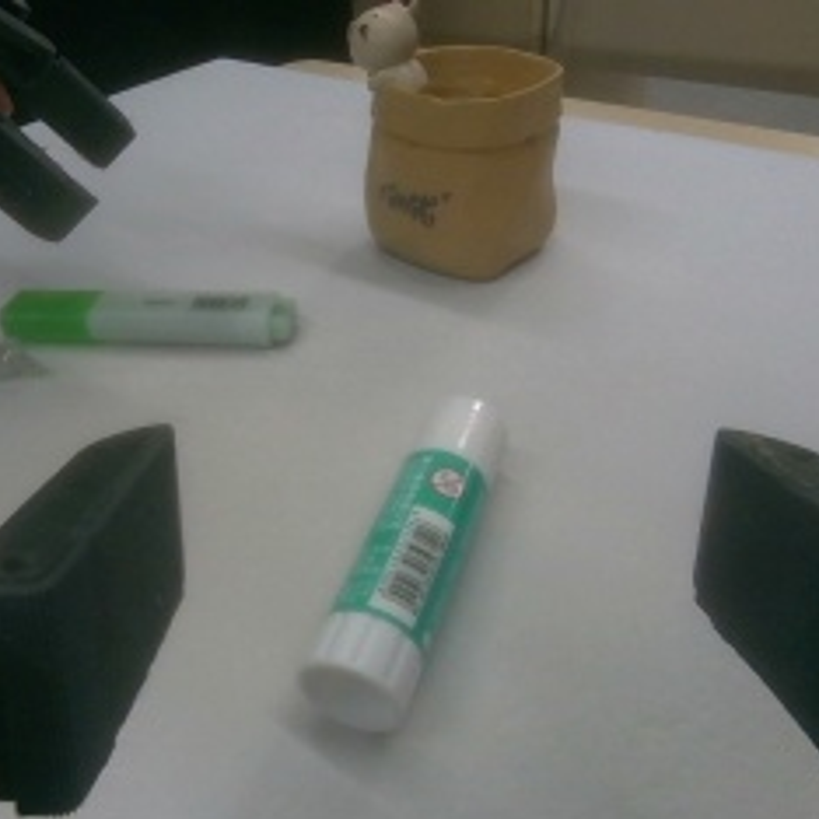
<question>How wide does the hand have to open to take the glossy cylindrical glue stick?</question>
<answer>2.4 cm</answer>
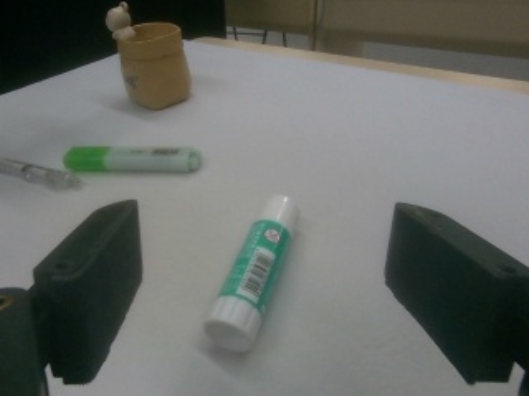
<question>How wide does the hand have to open to take the glue stick?</question>
<answer>2.2 cm</answer>
